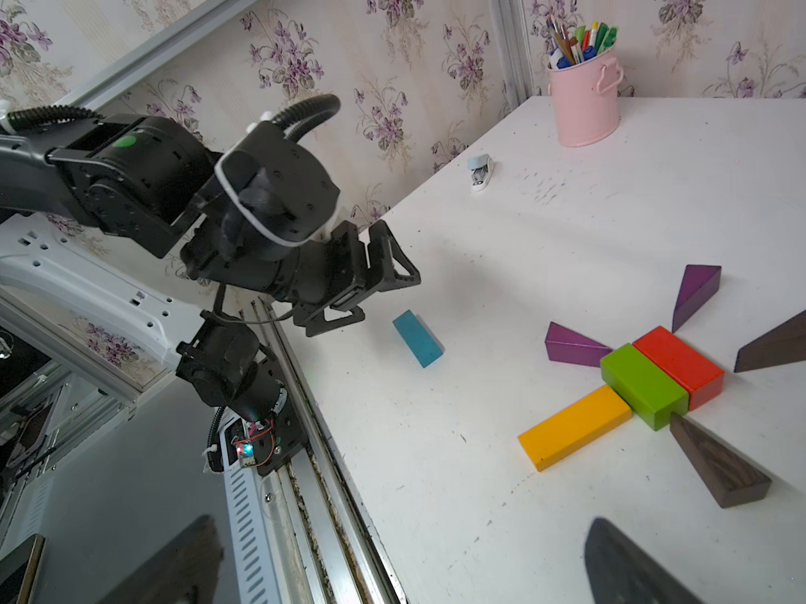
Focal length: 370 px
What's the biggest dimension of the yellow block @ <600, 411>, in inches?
3.6 inches
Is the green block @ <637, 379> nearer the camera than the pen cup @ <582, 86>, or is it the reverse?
the green block
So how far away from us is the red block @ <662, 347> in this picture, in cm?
31.4 centimeters
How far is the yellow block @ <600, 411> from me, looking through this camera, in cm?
31.8 centimeters
